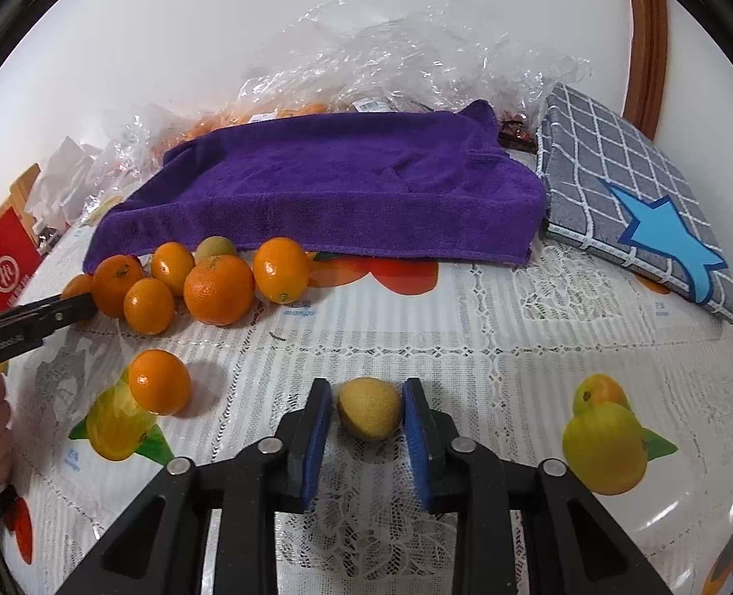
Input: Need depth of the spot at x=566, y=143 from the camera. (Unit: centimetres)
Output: 23.3 centimetres
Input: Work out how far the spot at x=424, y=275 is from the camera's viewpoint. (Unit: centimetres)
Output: 17.1 centimetres
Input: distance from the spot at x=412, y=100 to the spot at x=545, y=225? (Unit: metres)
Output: 0.247 metres
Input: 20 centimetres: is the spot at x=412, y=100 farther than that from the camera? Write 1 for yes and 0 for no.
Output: 1
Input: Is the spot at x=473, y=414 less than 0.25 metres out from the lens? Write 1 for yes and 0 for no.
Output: 1
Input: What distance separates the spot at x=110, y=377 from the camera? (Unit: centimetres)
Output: 13.2 centimetres
